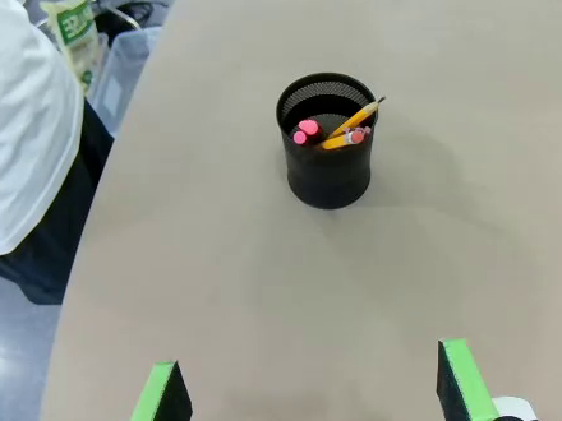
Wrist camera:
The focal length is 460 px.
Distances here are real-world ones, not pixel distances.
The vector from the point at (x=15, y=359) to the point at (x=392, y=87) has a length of 1532 millimetres.
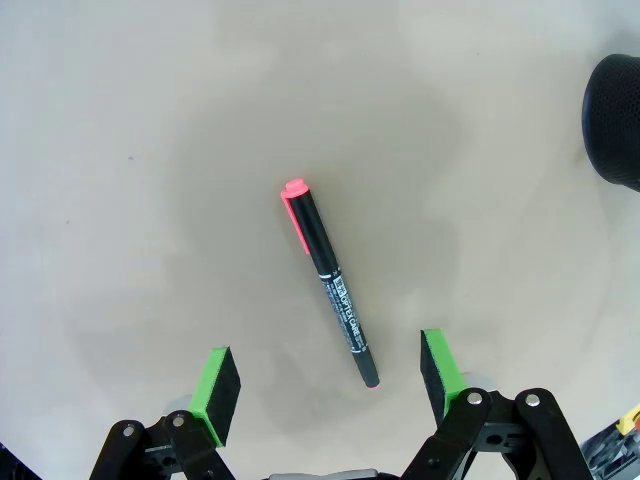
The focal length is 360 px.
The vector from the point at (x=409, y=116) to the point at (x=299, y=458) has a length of 255 millimetres.
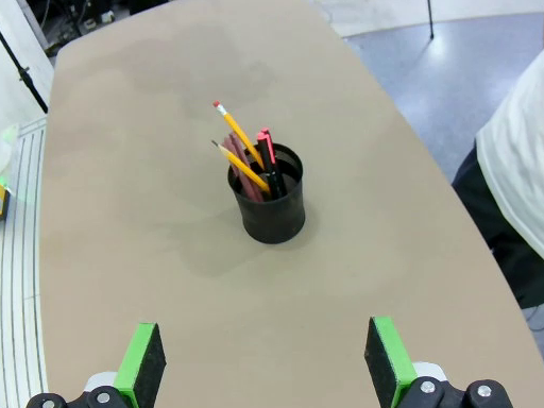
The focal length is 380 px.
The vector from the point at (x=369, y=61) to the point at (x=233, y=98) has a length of 1723 millimetres.
